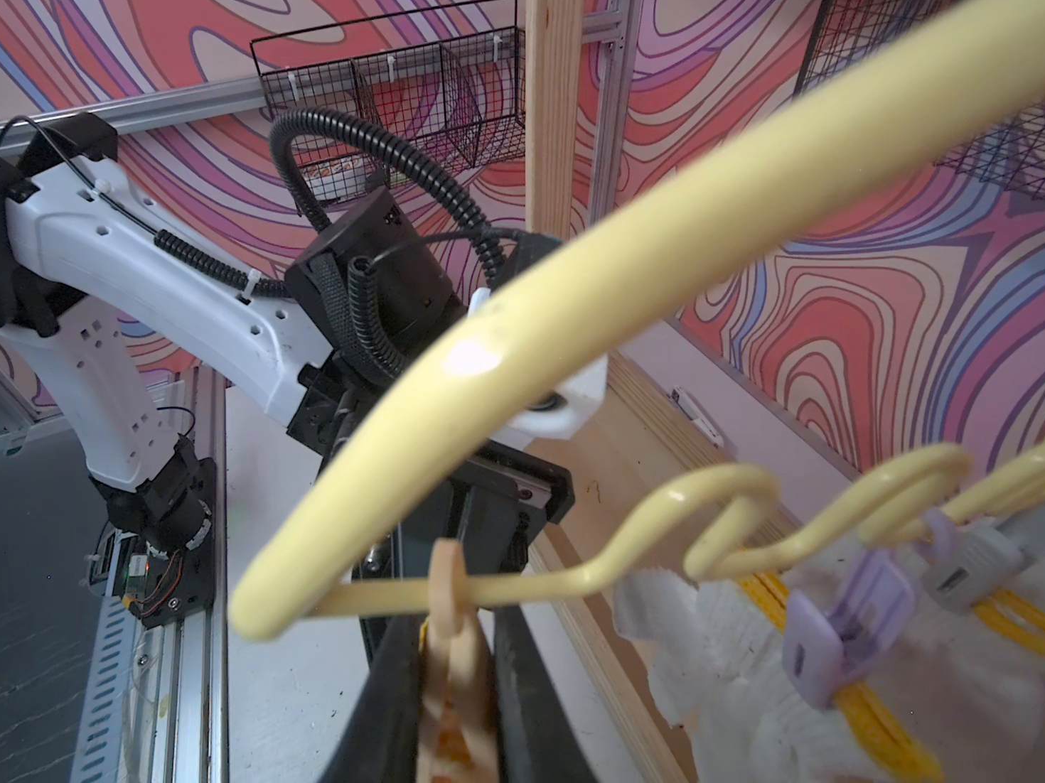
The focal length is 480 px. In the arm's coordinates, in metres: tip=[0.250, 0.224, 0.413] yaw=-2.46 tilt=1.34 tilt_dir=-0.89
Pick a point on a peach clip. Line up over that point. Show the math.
Peach clip: at (453, 668)
Spot straight below the gripper: (465, 628)
Gap right in the picture ~ -0.001 m
Gap up in the picture ~ -0.013 m
Picture right, in the arm's axes = (cos(yaw), sin(yaw)) = (cos(-2.46), sin(-2.46)) = (-0.777, -0.630)
Picture up, in the arm's axes = (-sin(yaw), cos(yaw)) = (0.630, -0.777)
Move = gap right * picture right + gap up * picture up = -0.001 * (-0.777, -0.630) + (-0.013) * (0.630, -0.777) = (-0.007, 0.011) m
Goal = tip + move = (0.250, 0.224) + (-0.007, 0.011) = (0.243, 0.235) m
Distance to move = sqrt((-0.007)**2 + 0.011**2) = 0.013 m
Lined up before the move (within 0.02 m)? 0.013 < 0.02, so yes
